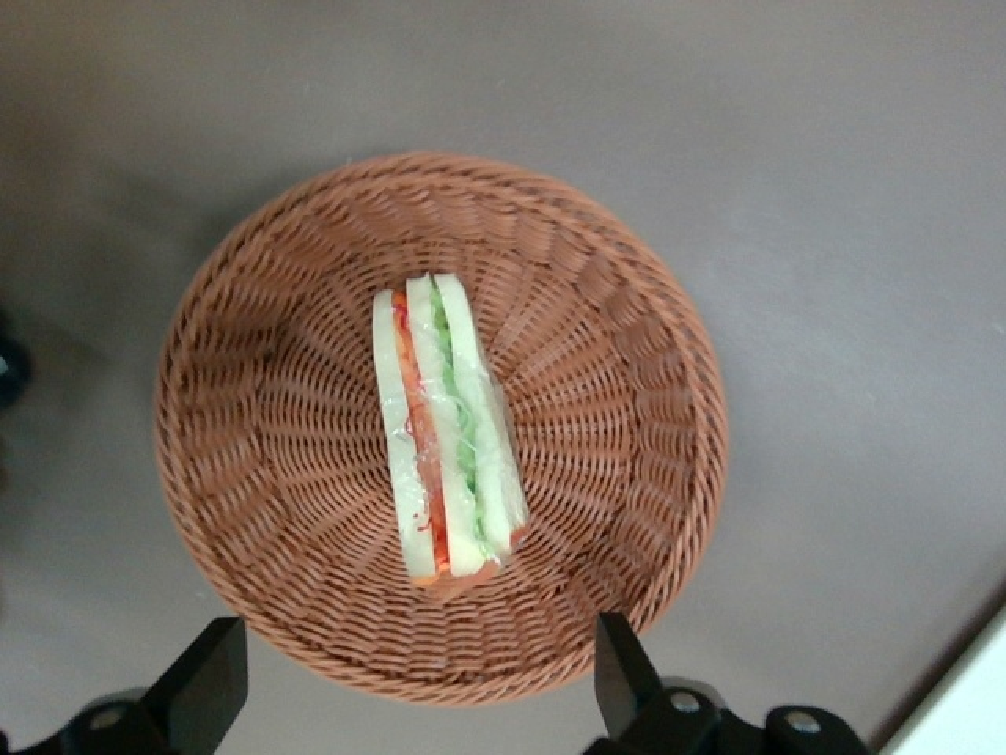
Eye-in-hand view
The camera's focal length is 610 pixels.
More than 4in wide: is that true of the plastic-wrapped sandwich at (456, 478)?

No

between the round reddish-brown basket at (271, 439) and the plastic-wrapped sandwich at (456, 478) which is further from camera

The round reddish-brown basket

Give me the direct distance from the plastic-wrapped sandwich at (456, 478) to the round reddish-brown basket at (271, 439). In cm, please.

15.5cm

